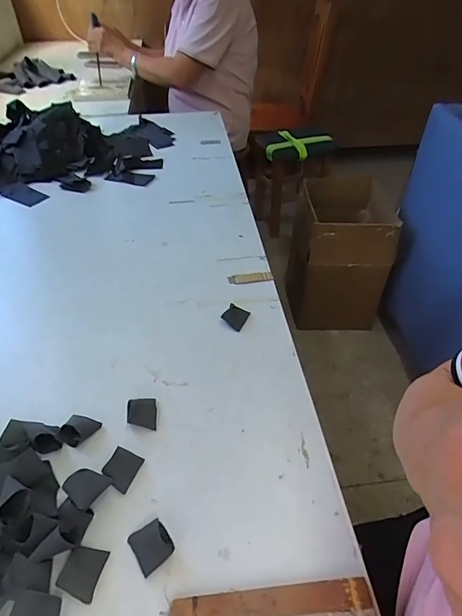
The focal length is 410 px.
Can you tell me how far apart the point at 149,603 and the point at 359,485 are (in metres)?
1.031

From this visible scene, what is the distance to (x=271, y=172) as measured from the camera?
2.185m

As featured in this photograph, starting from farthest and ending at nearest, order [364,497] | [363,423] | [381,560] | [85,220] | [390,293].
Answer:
[390,293], [363,423], [364,497], [85,220], [381,560]

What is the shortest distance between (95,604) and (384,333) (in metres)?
1.558

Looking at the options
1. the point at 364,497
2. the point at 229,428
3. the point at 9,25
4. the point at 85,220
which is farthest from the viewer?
the point at 9,25

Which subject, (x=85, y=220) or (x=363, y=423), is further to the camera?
(x=363, y=423)

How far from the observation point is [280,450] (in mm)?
481

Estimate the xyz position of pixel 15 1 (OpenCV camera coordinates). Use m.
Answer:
(-1.025, -1.460, 1.988)

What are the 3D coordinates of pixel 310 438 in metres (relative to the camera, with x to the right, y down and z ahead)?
(0.097, 0.158, 0.491)

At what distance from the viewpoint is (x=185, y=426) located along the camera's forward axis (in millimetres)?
505

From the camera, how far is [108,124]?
4.088ft

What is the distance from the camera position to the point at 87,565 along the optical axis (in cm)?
38.2

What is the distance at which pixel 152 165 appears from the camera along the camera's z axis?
1067 millimetres

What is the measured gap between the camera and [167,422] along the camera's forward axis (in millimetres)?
506

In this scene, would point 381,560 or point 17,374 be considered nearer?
point 17,374

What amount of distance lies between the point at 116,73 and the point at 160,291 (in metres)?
1.242

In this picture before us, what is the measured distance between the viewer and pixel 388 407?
149.0cm

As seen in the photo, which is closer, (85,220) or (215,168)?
(85,220)

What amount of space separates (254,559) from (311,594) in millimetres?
59

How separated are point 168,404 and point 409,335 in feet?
3.623

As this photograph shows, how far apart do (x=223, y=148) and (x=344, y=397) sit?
97.8 cm

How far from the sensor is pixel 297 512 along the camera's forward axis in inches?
16.77

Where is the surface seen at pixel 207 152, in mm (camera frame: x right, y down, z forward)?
(-63, -413, 1098)
